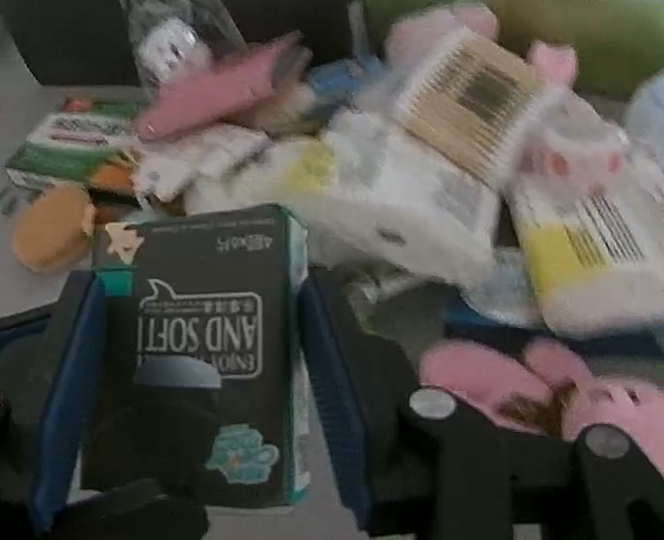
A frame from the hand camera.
Query: Locate the dark tissue pack and estimate the distance from the camera (centimetres).
Result: (215, 355), 11.4 centimeters
Query: Point to a yellow-and-white pack, then give the depth in centimetres.
Result: (613, 252), 22.9 centimeters
Query: From the camera's point of view, is the point at (162, 251) or the point at (268, 60) farther away?
Result: the point at (268, 60)
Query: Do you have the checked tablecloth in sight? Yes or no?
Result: no
Query: In this picture, how far from the camera is the cotton swab box, in centimetres?
Result: 29.6 centimeters
Query: depth from camera for the point at (174, 92)
Answer in centimetres.
Result: 36.3 centimeters
